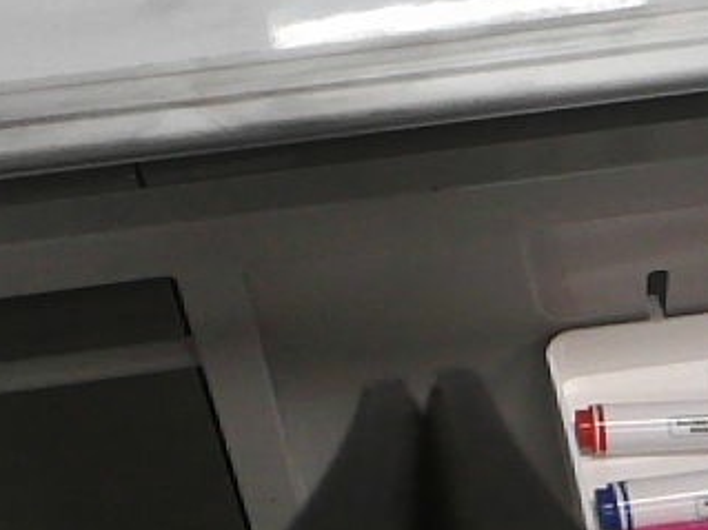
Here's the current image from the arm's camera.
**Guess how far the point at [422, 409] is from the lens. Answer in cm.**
10.8

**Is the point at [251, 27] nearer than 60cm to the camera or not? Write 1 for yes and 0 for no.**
1

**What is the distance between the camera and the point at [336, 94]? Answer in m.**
0.254

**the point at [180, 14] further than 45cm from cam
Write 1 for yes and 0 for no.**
0

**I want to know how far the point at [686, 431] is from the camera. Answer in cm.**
35.2

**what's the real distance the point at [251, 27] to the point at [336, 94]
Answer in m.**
0.025

